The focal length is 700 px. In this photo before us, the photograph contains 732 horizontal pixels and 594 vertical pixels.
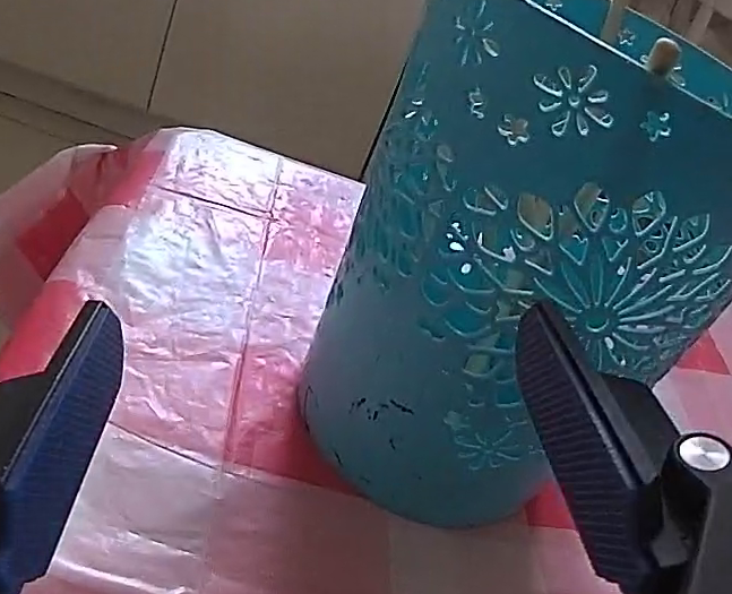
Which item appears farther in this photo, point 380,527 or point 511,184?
point 380,527

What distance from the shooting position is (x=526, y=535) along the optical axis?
237 mm

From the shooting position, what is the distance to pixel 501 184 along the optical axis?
0.509 feet

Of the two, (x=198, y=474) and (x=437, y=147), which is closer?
(x=437, y=147)

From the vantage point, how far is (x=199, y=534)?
7.45 inches

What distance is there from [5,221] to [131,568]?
27.8 centimetres

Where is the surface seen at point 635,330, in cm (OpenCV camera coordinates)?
(6.7, 1.1, 16.6)

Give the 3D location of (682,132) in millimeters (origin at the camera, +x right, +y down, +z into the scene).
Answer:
(66, -31, 130)

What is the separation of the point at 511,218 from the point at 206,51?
0.982 meters

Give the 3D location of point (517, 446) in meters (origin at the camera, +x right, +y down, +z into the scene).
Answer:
(0.044, 0.045, 0.198)

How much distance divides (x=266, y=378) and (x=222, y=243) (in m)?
0.077

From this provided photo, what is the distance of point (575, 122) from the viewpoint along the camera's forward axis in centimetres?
13.9

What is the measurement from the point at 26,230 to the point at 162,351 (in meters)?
0.202

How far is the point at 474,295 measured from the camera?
17.2 centimetres

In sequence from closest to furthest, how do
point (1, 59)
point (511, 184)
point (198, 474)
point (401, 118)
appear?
point (511, 184)
point (401, 118)
point (198, 474)
point (1, 59)

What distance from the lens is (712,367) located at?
1.210 ft

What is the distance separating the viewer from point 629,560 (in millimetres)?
77

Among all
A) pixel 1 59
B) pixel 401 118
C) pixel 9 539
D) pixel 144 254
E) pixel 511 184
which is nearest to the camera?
pixel 9 539

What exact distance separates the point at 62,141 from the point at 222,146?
2.706ft

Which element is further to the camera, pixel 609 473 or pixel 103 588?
pixel 103 588

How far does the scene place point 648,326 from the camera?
0.541 ft

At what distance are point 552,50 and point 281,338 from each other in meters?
0.165

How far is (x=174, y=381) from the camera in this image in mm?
229
